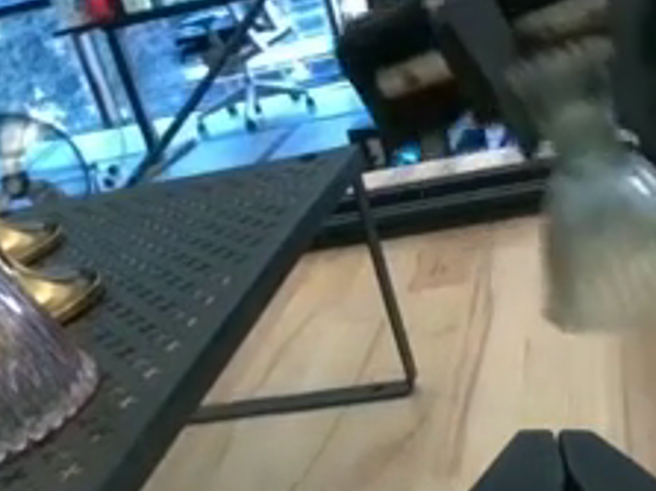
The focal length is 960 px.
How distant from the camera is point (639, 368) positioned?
476mm

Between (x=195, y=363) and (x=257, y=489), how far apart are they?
8.04 inches

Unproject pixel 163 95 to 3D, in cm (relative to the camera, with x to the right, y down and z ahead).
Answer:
(-75.1, -69.7, 472.3)

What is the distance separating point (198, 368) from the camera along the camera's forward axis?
29.4cm

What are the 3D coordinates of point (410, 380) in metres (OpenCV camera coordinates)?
(0.047, 0.076, 0.530)

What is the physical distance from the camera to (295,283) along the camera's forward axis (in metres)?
0.731

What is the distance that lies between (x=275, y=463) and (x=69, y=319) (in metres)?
0.174

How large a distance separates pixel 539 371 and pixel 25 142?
400.5cm

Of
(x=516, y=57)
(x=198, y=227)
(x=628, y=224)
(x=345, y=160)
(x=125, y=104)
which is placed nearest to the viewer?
(x=628, y=224)

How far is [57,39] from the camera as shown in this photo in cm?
481.5

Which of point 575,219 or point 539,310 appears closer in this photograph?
point 575,219

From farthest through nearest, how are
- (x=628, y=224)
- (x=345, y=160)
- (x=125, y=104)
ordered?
(x=125, y=104) → (x=345, y=160) → (x=628, y=224)

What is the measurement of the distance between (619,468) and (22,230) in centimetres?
40.4

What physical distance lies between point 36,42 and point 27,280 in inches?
185.95

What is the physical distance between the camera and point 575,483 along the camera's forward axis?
0.087 metres

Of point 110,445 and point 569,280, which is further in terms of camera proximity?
point 569,280

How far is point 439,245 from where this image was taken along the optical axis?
2.360 feet

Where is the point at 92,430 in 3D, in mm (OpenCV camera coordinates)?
(-63, 51, 267)

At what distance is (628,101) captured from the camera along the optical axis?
365mm

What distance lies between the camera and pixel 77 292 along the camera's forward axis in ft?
1.238

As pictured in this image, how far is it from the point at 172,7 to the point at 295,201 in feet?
14.179

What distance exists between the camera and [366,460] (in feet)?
1.550

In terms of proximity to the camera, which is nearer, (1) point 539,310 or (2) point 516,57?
(2) point 516,57
